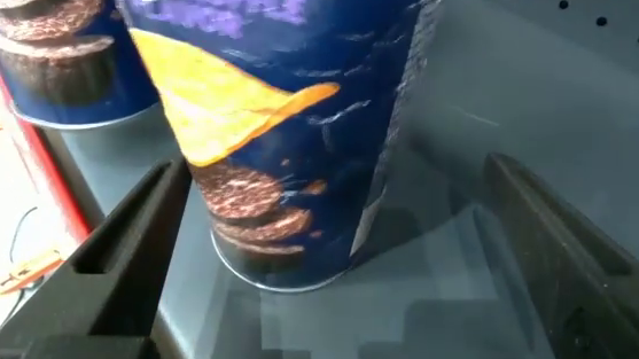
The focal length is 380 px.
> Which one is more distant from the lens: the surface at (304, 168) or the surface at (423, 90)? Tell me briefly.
The surface at (423, 90), I'd say.
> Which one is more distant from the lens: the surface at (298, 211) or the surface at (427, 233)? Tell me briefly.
The surface at (427, 233), I'd say.
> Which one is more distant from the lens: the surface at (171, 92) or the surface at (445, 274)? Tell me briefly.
The surface at (445, 274), I'd say.
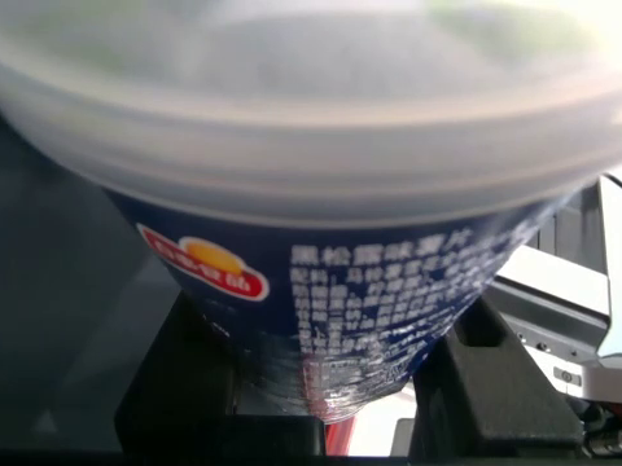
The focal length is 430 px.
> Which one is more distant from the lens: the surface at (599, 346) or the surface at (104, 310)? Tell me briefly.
The surface at (599, 346), I'd say.
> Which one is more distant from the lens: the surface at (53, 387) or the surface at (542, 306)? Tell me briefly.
The surface at (542, 306), I'd say.
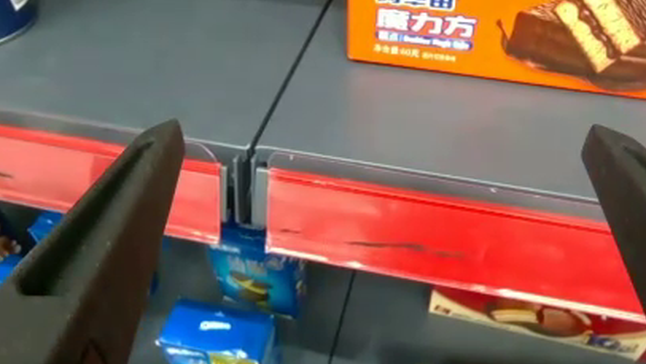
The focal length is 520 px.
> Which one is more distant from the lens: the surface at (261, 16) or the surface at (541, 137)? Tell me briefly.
The surface at (261, 16), I'd say.
